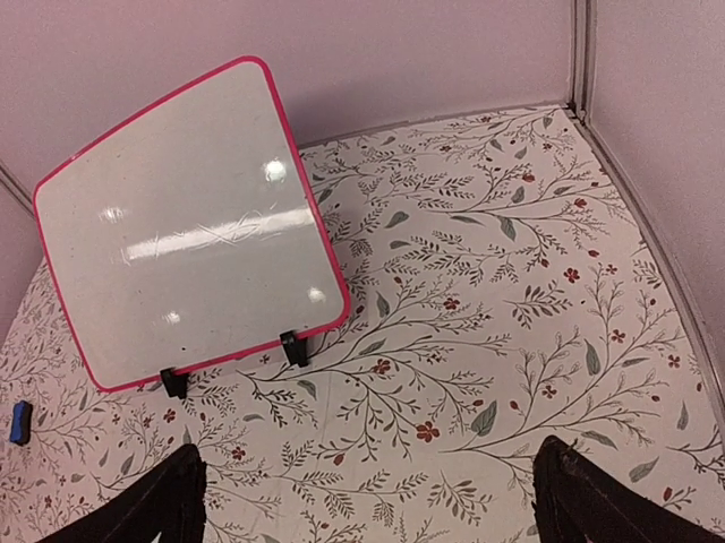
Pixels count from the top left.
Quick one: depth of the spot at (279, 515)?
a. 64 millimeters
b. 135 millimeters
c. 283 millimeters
c
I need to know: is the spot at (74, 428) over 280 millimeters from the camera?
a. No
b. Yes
b
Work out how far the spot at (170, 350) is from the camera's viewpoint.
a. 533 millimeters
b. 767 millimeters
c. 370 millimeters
c
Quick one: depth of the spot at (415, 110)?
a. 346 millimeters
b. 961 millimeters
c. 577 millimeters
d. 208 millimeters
c
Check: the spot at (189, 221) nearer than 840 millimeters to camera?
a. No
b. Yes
b
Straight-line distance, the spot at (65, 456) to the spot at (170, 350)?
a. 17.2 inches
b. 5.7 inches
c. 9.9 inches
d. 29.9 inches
c
